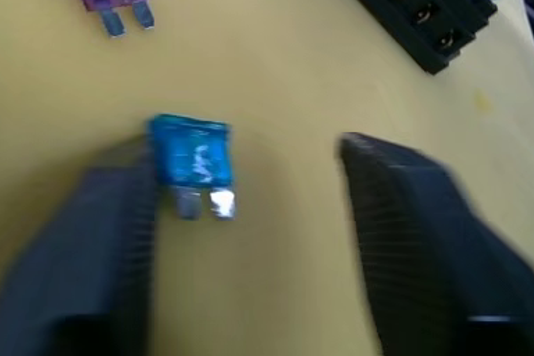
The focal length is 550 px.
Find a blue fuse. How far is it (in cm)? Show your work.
Pixel: (189, 155)
Edges: (188, 117), (195, 217)
Size in pixels = √((195 - 188)² + (217 - 117)²) = 100 px
Real size ≈ 1.9 cm
Distance = focal length × real size / size in pixels = 550 × 1.9 / 100 = 10.4 cm
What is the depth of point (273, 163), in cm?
11.9
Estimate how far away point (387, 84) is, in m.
0.186
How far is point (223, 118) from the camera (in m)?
0.120
